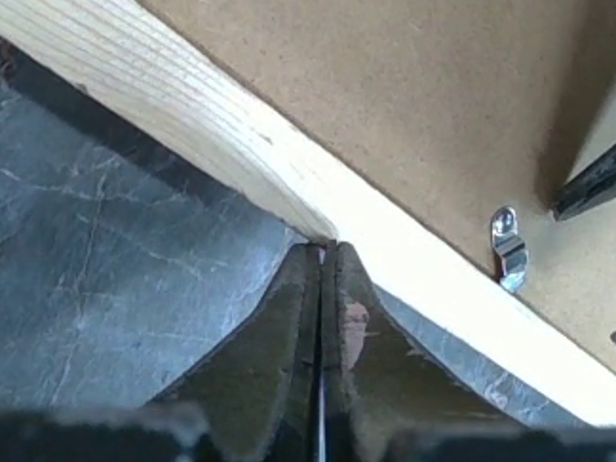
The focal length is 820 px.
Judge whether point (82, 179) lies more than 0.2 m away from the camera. no
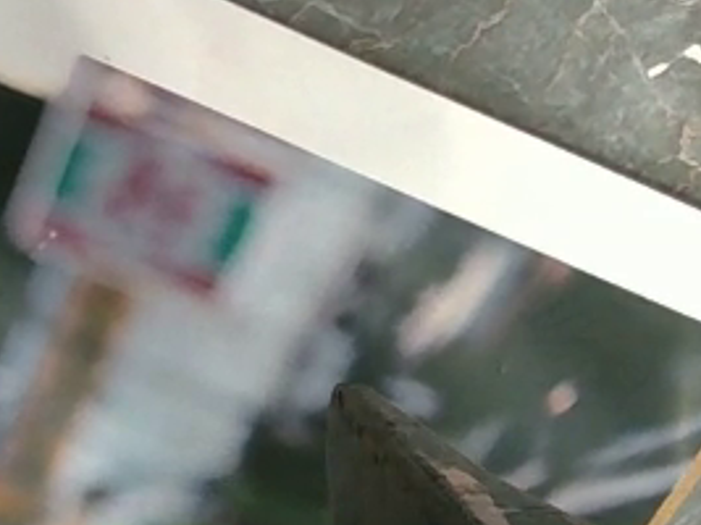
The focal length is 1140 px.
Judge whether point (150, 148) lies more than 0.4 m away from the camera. no
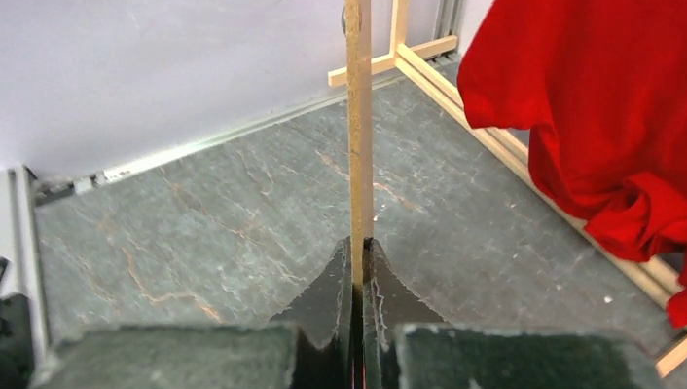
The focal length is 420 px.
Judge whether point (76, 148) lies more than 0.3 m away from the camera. yes
